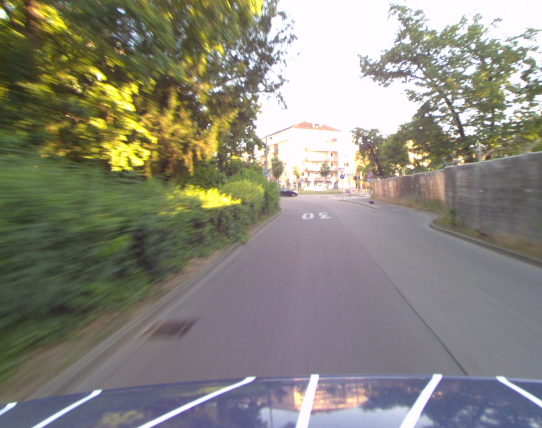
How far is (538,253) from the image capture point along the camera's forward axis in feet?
23.2

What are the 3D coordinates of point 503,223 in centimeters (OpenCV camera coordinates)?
(596, 25, 860)

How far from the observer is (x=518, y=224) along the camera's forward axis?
7.97 metres

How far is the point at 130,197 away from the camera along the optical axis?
5824 millimetres

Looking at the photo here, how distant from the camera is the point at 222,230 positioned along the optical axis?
9.73 meters

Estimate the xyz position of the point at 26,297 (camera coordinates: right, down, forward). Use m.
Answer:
(-2.09, 0.71, 3.50)

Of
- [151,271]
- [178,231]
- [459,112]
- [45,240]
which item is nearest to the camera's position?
[45,240]

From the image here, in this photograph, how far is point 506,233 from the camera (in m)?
8.38

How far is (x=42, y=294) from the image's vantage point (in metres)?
3.68

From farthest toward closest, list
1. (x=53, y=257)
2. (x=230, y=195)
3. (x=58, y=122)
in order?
(x=230, y=195), (x=58, y=122), (x=53, y=257)

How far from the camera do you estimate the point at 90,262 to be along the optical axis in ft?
14.6

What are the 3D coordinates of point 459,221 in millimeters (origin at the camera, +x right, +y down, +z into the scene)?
(6422, 240, 11573)

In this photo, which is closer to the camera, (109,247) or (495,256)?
(109,247)

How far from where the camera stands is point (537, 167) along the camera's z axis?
23.2ft

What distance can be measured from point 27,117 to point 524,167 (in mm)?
10639

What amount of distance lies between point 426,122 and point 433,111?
0.94m

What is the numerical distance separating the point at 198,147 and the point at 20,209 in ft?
23.0

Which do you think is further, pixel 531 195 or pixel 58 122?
pixel 58 122

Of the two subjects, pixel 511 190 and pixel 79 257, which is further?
pixel 511 190

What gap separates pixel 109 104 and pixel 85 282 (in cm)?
534

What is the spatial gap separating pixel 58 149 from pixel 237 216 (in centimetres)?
511

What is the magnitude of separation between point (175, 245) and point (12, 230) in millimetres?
3111

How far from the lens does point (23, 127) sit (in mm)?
7613
